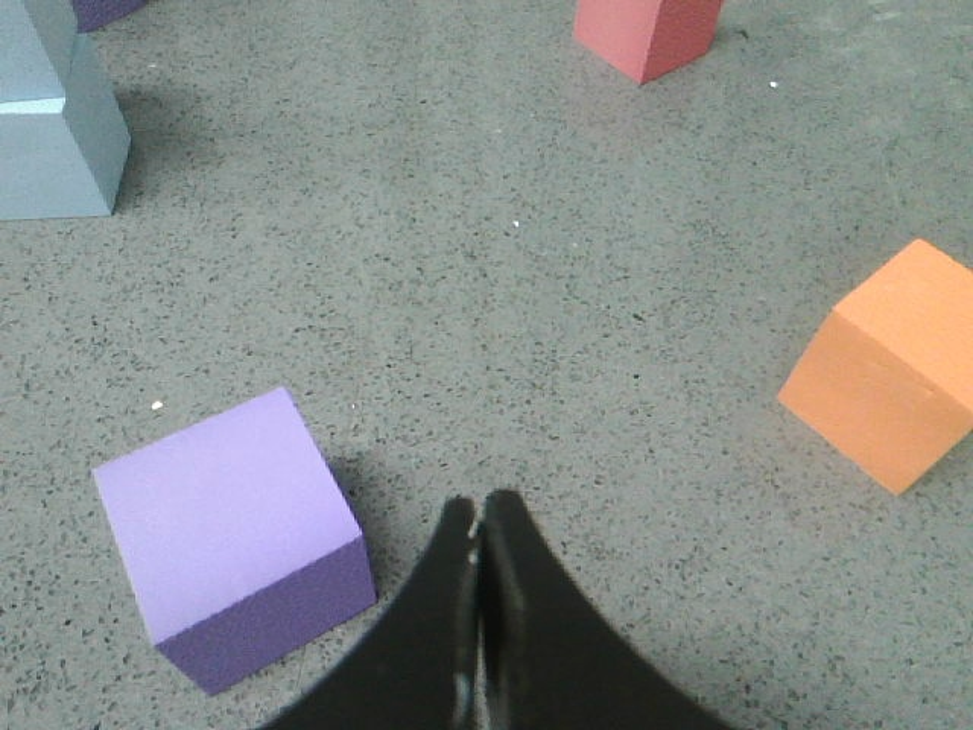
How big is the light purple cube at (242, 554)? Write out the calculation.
Actual size ~ 8.2 cm
Opposite edges: (187, 427), (286, 654)
Size in pixels = sqrt((286 - 187)**2 + (654 - 427)**2) = 248 px
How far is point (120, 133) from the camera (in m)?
0.387
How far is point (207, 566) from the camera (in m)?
0.211
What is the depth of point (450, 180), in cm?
39.7
